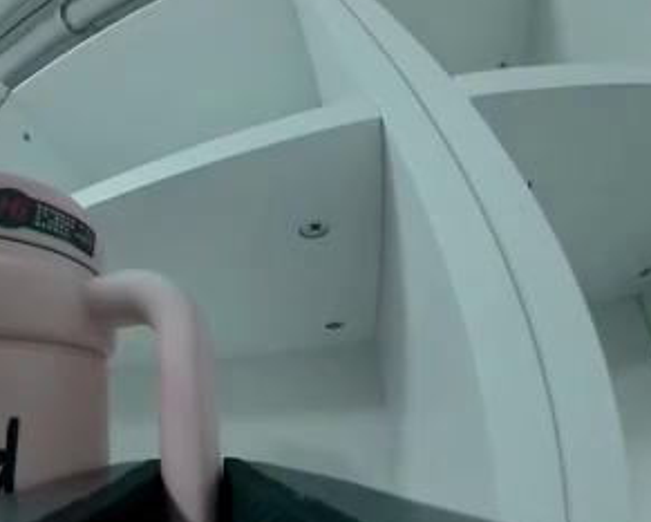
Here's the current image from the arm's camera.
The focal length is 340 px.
Question: What's the camera's distance to the surface at (x=316, y=245)?
A: 10.3 cm
B: 17.5 cm
C: 6.0 cm
Answer: B

Question: What's the camera's distance to the surface at (x=119, y=84)?
A: 34.5 cm
B: 90.8 cm
C: 56.0 cm
Answer: A

Question: What's the camera's distance to the surface at (x=153, y=426)?
A: 28.7 cm
B: 60.0 cm
C: 13.7 cm
Answer: A

Question: What's the camera's distance to the surface at (x=70, y=153)?
A: 76.3 cm
B: 147.8 cm
C: 286.4 cm
D: 39.4 cm
Answer: D

Question: What's the camera's distance to the surface at (x=271, y=500)?
A: 7.1 cm
B: 3.5 cm
C: 14.5 cm
D: 29.5 cm
Answer: A

Question: What's the camera's distance to the surface at (x=256, y=72)?
A: 12.3 cm
B: 38.7 cm
C: 21.8 cm
Answer: B

Question: What distance is there between the surface at (x=70, y=153) and the surface at (x=166, y=211)?
A: 41.4 cm
B: 63.9 cm
C: 26.9 cm
Answer: A

